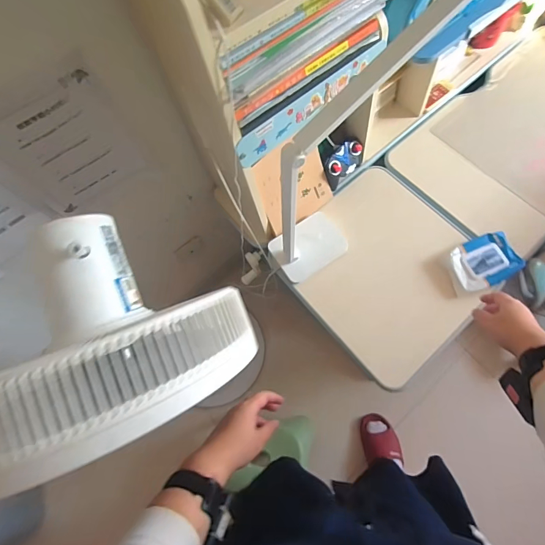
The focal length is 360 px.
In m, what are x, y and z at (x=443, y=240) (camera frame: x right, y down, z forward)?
(0.399, -0.075, 0.811)

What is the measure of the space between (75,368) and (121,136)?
0.50 m

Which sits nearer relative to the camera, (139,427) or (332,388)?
(139,427)

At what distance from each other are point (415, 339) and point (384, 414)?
1.866 feet

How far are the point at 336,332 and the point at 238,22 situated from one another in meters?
0.64

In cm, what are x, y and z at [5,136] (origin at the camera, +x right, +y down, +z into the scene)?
(-39.6, -20.6, 56.4)

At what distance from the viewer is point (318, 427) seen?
1.28m

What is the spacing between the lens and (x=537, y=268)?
839mm

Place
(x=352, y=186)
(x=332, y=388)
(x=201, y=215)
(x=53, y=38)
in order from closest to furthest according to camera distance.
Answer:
(x=53, y=38) < (x=352, y=186) < (x=201, y=215) < (x=332, y=388)

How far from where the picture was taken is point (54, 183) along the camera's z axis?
2.218ft

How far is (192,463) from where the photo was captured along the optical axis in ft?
1.63

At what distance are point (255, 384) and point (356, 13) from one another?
1165 millimetres

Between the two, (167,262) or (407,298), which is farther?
(167,262)

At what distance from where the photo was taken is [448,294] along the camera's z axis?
808 millimetres

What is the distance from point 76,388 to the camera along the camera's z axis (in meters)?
0.34

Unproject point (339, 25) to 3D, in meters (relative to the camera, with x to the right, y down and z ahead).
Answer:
(0.102, -0.371, 0.501)

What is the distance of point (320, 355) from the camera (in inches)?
51.56

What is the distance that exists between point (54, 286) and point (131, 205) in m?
0.43

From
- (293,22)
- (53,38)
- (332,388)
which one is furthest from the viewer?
(332,388)

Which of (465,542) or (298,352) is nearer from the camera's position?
(465,542)

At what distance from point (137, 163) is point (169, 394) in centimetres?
55.7

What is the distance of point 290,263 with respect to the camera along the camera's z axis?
0.86 m

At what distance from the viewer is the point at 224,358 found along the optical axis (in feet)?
1.37
